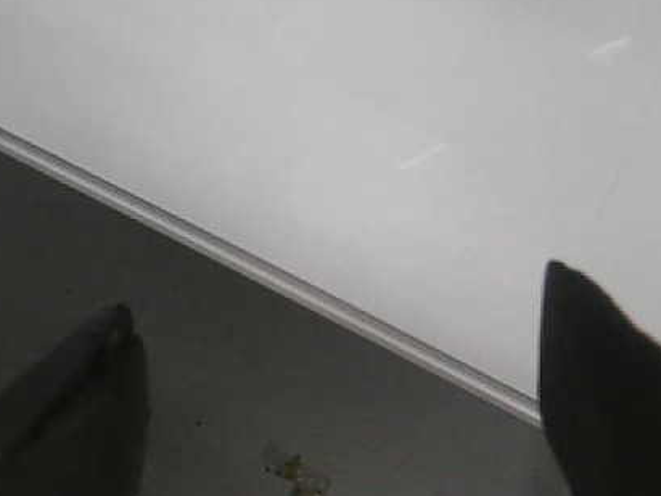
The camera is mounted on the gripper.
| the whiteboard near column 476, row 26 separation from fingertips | 26 centimetres. |
